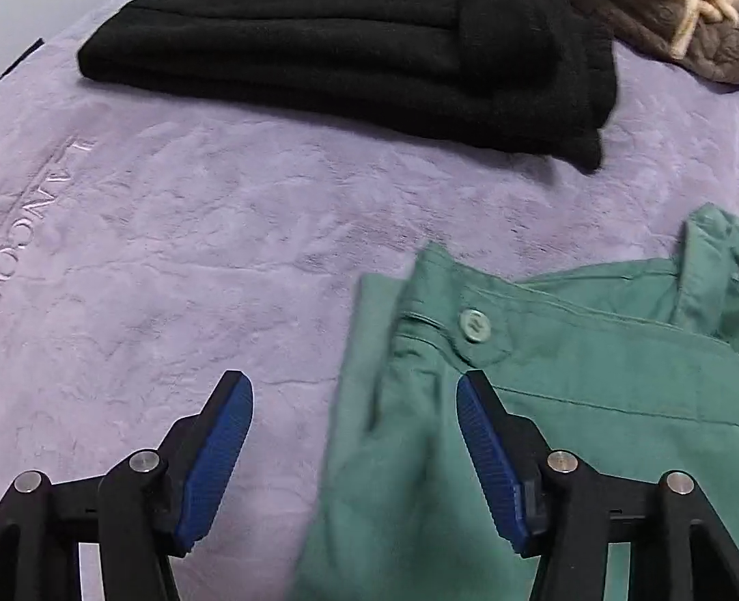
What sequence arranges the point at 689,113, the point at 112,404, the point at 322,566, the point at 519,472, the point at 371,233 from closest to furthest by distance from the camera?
the point at 519,472
the point at 322,566
the point at 112,404
the point at 371,233
the point at 689,113

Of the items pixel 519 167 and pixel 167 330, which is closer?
pixel 167 330

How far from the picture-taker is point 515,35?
0.646 ft

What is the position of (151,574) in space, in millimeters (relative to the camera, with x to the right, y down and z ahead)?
(-33, 43, 48)

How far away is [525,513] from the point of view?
69 mm

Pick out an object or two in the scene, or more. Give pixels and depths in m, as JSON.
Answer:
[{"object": "green buttoned garment", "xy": [637, 439], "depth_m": 0.173}, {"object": "folded black garment", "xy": [350, 42], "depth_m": 0.230}, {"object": "purple bedspread", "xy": [145, 227], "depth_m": 0.222}]

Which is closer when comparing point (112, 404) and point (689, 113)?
point (112, 404)

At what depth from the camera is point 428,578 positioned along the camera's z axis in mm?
148

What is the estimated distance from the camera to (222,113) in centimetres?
26.7

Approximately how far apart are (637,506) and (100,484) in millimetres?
108

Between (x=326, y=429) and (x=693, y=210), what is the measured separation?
309 millimetres

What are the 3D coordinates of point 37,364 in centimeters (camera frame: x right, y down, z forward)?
(-18.7, 4.1, 18.2)

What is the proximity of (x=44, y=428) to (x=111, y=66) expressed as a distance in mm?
278

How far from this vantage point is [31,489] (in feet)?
0.194

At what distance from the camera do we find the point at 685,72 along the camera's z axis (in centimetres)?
34.7

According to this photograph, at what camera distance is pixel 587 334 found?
0.631 ft

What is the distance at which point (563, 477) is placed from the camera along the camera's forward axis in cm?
7.3

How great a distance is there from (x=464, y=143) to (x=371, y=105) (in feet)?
0.216
